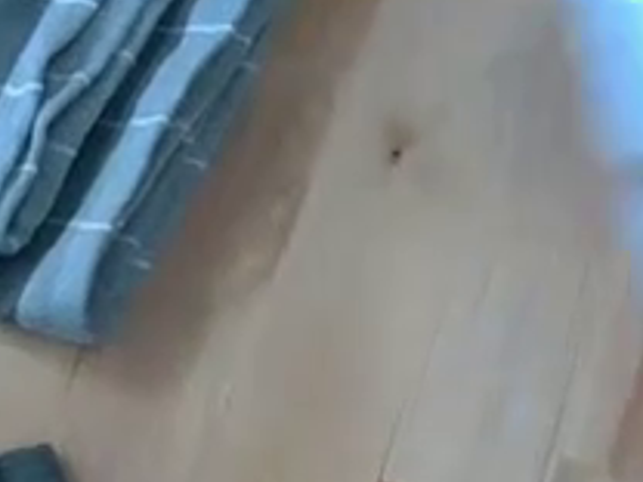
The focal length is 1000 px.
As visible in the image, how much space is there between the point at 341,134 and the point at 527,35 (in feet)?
0.21

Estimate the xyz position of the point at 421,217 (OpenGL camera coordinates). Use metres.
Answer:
(0.028, 0.006, -0.290)

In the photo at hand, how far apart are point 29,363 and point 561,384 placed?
0.478 ft

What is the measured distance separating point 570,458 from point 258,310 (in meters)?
0.09

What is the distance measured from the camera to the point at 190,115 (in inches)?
11.26

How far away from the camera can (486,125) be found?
0.985 ft

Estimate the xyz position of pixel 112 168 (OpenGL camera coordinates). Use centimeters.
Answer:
(-5.9, 2.0, -28.0)

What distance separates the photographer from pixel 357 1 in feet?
1.04

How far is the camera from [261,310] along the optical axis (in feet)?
0.92

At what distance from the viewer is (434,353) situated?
10.81 inches

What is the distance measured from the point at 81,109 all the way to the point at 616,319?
0.523 ft

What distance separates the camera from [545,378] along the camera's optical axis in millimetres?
272

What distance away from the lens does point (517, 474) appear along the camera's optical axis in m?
0.26

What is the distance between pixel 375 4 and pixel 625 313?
118mm

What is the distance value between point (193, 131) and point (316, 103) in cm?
3.9

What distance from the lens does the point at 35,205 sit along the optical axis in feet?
0.90

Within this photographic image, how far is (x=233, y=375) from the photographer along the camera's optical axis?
272 millimetres

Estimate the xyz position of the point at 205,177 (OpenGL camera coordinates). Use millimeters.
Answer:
(-34, 18, -294)
